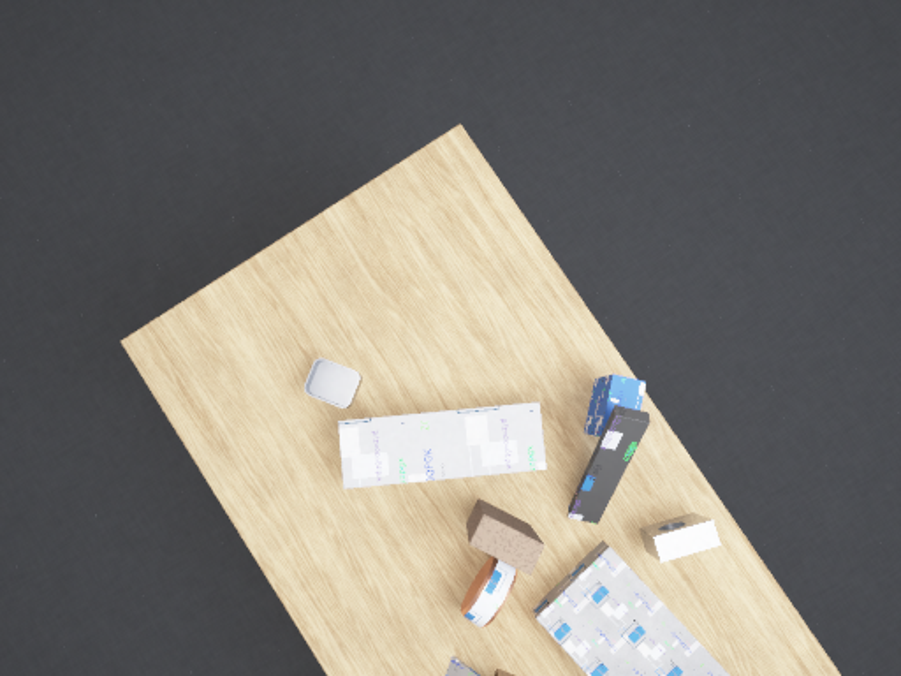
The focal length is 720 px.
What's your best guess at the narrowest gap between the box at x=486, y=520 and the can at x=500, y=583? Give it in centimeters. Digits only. 1.2
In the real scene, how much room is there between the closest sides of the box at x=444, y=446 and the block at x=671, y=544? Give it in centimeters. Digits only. 15.5
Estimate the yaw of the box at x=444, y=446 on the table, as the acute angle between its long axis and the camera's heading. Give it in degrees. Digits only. 84
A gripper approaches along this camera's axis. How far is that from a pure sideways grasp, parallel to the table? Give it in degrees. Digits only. 84
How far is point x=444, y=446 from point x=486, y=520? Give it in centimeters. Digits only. 12.2
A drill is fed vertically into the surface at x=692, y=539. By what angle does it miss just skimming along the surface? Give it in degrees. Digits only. 90
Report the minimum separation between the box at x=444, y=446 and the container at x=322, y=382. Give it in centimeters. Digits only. 1.6
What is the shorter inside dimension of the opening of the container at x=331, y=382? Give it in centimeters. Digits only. 4.8
